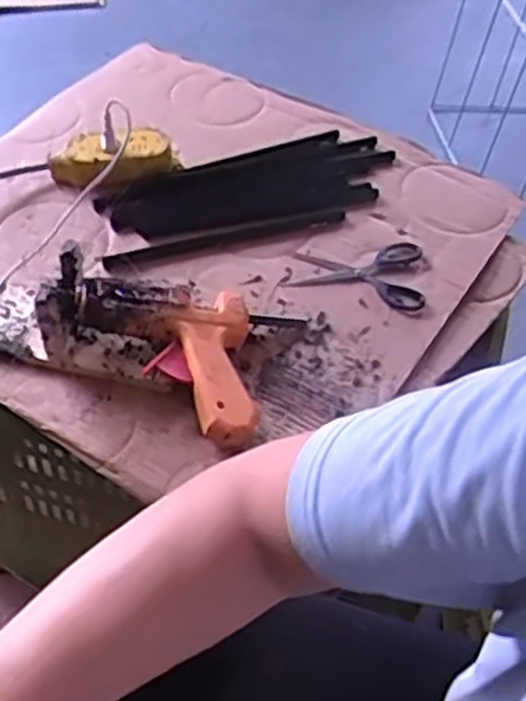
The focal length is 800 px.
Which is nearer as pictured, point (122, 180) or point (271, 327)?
point (271, 327)

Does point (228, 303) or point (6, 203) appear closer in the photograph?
point (228, 303)

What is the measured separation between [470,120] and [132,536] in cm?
144.8

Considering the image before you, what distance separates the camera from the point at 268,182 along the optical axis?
900mm

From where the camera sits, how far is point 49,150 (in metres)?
0.93

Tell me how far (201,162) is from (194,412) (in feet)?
1.15

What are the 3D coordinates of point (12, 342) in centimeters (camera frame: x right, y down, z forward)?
(-23.2, -0.7, 73.3)

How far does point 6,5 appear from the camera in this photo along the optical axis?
1.74 meters

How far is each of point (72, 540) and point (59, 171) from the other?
408 mm

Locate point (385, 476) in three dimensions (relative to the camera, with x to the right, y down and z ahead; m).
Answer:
(0.050, 0.052, 0.327)

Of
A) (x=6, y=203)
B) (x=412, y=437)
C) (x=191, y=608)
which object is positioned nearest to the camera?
(x=412, y=437)

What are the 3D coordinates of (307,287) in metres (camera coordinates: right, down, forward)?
(0.044, -0.062, 0.821)

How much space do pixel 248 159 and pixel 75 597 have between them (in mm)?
651

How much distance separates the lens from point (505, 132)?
1654 mm

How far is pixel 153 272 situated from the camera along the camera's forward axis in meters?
0.81

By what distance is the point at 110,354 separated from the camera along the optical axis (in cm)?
72.8

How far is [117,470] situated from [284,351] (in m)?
0.20

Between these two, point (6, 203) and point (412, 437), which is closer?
point (412, 437)

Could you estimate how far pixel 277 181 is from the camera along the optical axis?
2.967 ft

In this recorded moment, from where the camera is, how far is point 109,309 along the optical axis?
0.70 meters

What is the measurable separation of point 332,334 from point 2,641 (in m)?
0.49

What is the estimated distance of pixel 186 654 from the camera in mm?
396

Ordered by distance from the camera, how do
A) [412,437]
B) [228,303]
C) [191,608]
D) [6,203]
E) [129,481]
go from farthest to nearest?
[6,203]
[228,303]
[129,481]
[191,608]
[412,437]
